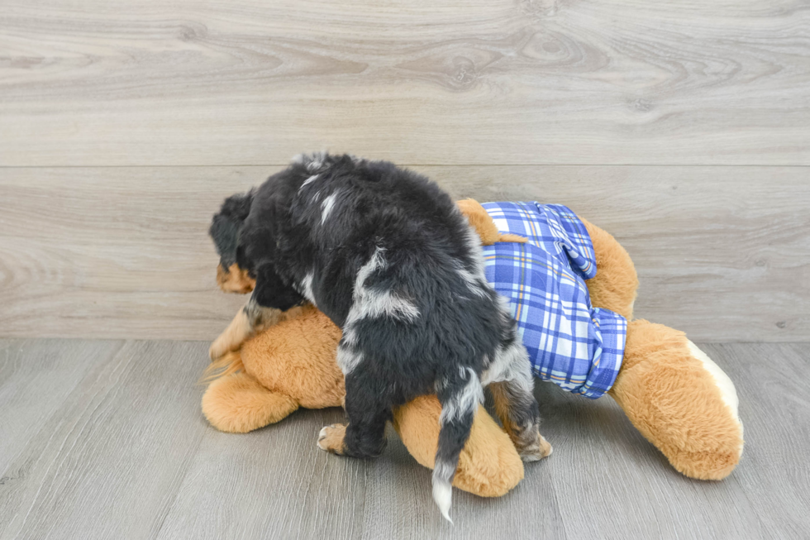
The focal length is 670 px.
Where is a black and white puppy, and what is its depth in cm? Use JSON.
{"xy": [381, 298], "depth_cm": 55.5}
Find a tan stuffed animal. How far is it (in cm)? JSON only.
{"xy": [488, 456], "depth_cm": 58.7}
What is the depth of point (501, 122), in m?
0.752
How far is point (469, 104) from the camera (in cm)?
74.5
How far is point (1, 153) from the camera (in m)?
0.798
